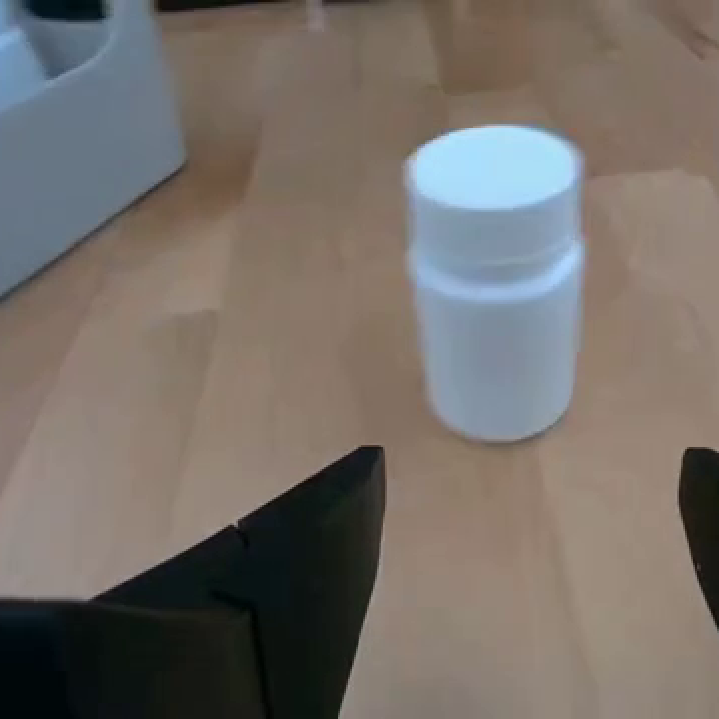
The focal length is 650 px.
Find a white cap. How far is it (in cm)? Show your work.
Position in the image: (496, 172)
Endpoints: (410, 196), (578, 196)
Size in pixels = 578 − 410 = 168 px
Physical size ≈ 3.4 cm
Depth = focal length × physical size ÷ size in pixels = 650 × 3.4 ÷ 168 = 13.2 cm
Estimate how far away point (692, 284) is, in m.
0.212
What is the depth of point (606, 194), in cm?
25.5
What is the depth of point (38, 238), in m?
0.231
